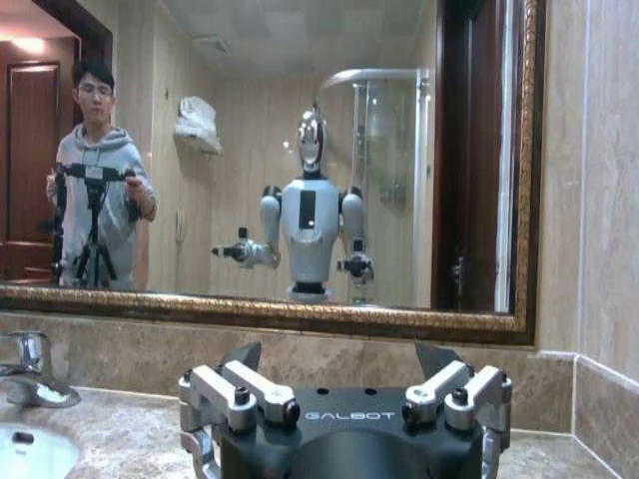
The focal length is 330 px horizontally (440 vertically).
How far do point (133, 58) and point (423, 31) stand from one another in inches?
70.94

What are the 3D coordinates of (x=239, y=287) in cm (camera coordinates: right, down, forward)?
(-67.0, 25.8, 261.3)

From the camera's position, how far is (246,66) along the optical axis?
2.568m

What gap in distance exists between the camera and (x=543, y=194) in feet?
2.184

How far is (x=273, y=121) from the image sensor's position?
8.790ft

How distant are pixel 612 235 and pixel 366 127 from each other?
1722 millimetres

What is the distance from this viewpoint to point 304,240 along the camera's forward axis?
141.8cm

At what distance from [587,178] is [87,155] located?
5.716 feet

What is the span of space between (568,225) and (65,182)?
1788 mm

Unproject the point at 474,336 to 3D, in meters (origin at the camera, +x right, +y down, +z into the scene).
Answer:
(0.313, 0.142, 0.667)

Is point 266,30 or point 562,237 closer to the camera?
point 562,237

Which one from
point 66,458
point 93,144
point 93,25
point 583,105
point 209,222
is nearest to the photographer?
point 66,458

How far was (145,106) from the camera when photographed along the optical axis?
6.312ft

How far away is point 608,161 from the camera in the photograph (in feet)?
1.944

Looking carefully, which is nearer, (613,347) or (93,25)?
(613,347)

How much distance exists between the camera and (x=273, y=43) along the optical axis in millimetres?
2359

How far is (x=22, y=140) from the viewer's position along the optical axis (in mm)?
1779

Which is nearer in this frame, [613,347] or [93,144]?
[613,347]

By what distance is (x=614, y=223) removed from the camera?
581mm

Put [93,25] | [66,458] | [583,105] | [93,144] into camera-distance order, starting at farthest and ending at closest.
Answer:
[93,25] → [93,144] → [583,105] → [66,458]

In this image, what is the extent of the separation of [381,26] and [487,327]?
1995 millimetres

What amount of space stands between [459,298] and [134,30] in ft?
7.073

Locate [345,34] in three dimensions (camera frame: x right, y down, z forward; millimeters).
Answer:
(163, -1106, 2275)
